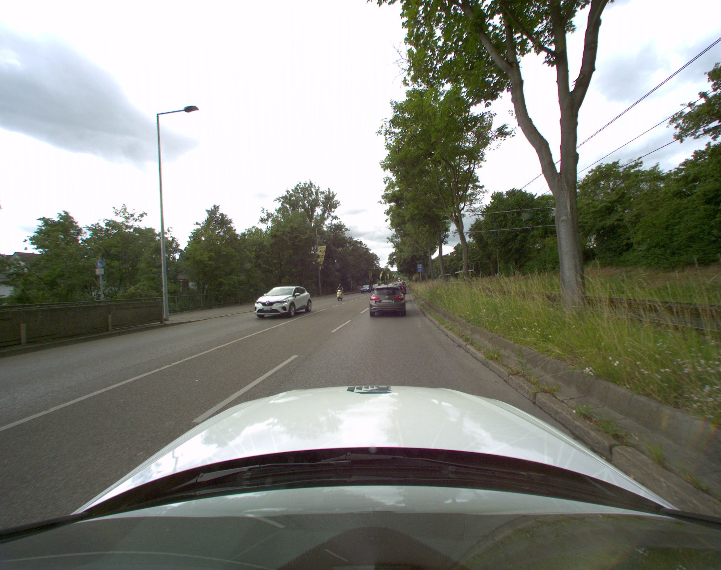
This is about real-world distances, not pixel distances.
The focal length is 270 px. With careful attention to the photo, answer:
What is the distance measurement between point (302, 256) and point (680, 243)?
35.5 metres

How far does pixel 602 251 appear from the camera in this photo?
78.5 feet

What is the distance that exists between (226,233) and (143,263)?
12.0 meters

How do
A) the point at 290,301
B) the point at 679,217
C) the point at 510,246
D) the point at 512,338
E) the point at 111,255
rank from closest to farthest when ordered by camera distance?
the point at 512,338 < the point at 290,301 < the point at 679,217 < the point at 111,255 < the point at 510,246

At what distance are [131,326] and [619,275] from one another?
93.2ft

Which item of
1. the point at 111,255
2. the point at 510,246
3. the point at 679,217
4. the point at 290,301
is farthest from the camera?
the point at 510,246

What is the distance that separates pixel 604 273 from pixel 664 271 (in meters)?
5.10

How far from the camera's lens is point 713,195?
15003 mm

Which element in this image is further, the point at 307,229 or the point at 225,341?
the point at 307,229

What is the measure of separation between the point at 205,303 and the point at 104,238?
9.21 meters

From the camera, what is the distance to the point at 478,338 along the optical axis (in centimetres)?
644

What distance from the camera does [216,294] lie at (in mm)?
22876

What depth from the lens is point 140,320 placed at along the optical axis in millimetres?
10325

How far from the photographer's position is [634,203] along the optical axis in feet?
71.6

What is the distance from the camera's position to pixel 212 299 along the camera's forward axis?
74.2ft

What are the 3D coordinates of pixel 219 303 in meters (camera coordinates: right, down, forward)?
(-12.57, 1.73, 23.18)

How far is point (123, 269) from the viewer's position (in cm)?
2027

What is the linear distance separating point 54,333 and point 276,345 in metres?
6.52

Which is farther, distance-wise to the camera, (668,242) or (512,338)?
(668,242)

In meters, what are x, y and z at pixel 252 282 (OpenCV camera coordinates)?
(-12.10, -0.08, 28.84)

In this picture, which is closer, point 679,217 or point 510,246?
point 679,217

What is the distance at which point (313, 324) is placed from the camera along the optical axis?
10708mm

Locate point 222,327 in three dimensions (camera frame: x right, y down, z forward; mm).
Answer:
(-5454, 1667, 10267)
